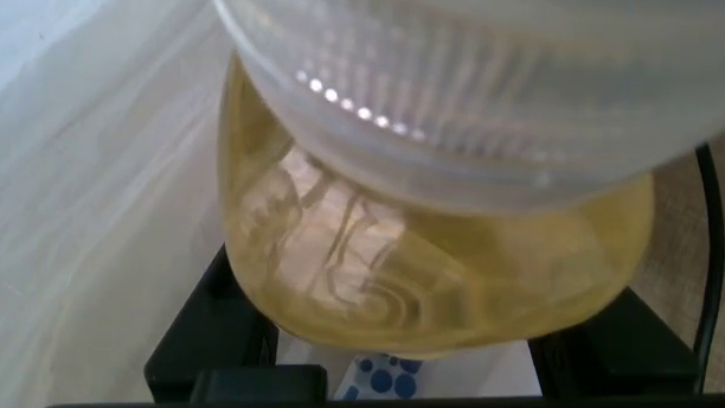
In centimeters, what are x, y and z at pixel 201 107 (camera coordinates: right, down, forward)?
(-8.7, -5.2, 20.7)

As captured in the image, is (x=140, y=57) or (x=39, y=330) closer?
(x=39, y=330)

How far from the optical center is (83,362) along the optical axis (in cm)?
16.1

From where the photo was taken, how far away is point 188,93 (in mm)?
212

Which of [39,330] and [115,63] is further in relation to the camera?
[115,63]

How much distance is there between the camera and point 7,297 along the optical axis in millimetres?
164

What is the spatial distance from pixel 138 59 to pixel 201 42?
38 millimetres

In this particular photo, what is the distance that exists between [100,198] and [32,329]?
61 mm

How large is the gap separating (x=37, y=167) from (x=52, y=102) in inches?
1.70

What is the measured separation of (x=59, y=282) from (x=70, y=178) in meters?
0.054

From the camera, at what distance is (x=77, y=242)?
174mm

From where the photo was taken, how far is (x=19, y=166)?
0.632 feet

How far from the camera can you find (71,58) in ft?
0.740

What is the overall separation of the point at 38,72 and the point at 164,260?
0.485 ft

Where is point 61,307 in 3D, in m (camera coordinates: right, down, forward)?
(-0.130, 0.045, 0.165)

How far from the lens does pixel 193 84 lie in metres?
0.215

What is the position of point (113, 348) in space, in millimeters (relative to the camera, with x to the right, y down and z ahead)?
(-106, 61, 164)

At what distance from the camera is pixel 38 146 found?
19.8 cm

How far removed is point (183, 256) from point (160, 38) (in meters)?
0.141

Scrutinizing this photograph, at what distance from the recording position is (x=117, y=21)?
0.239 m

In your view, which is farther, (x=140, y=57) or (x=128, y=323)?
(x=140, y=57)
